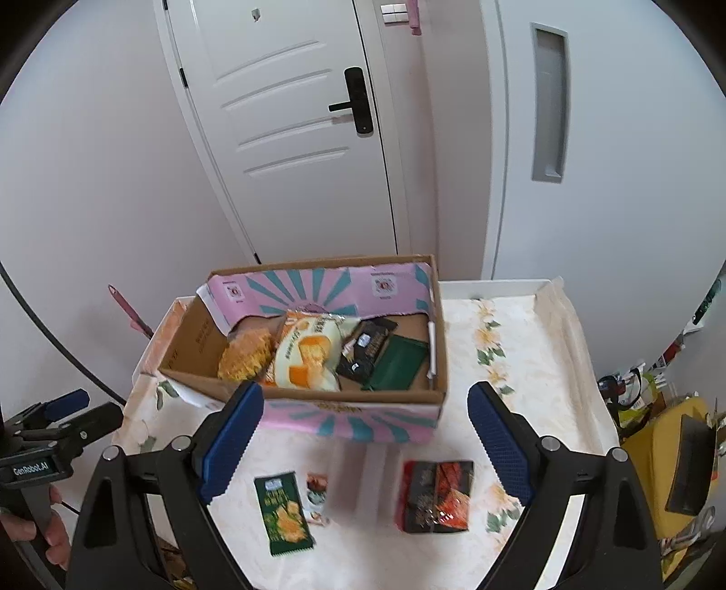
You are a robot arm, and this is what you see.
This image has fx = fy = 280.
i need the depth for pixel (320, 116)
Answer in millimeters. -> 866 millimeters
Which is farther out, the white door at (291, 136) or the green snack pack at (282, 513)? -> the white door
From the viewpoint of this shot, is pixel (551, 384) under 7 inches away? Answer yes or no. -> no
